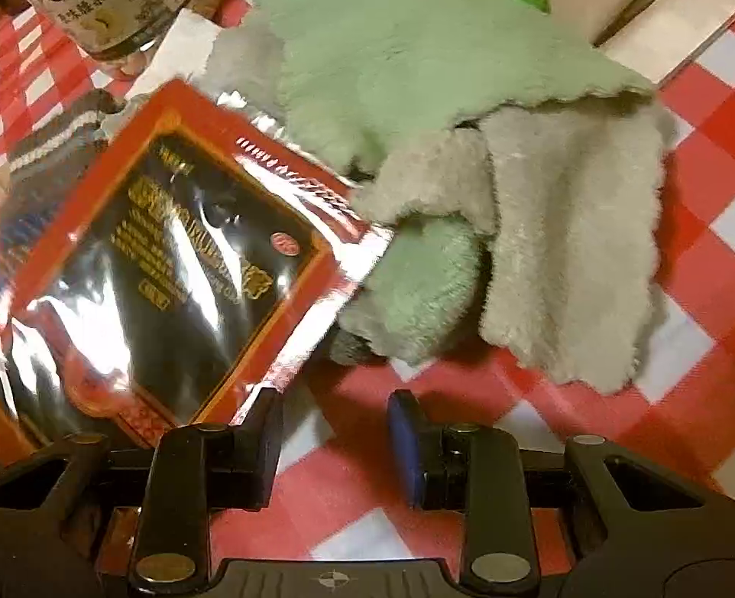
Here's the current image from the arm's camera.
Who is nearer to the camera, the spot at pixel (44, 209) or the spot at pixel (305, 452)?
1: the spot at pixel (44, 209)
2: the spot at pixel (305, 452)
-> 2
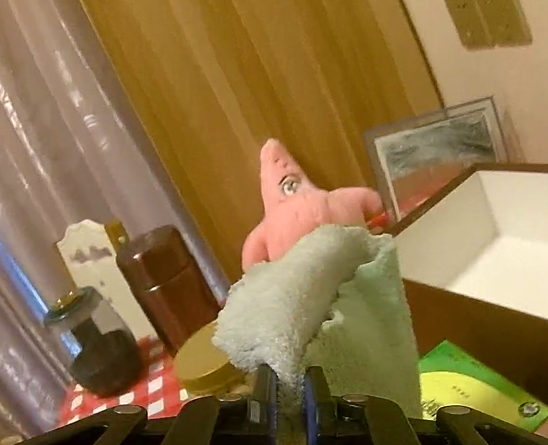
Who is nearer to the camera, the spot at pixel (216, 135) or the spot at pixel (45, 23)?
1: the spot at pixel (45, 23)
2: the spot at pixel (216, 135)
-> 2
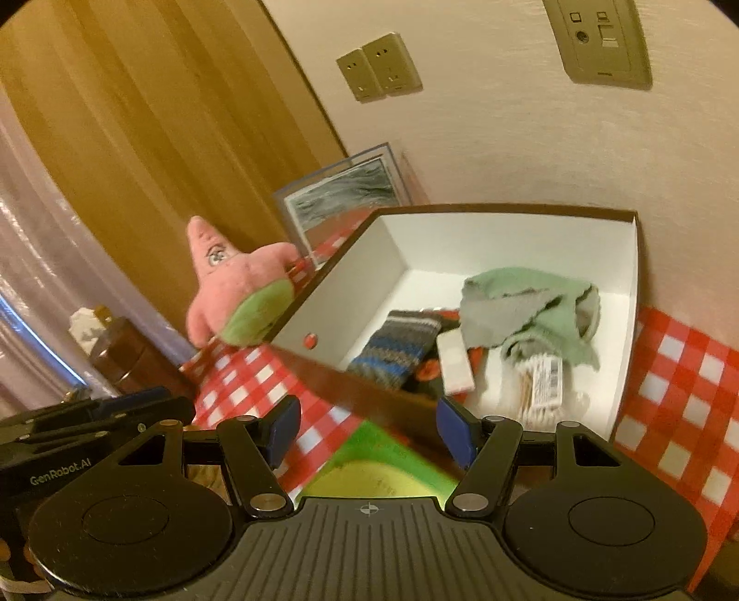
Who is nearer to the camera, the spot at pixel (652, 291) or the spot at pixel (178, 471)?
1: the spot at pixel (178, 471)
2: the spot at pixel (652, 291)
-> 1
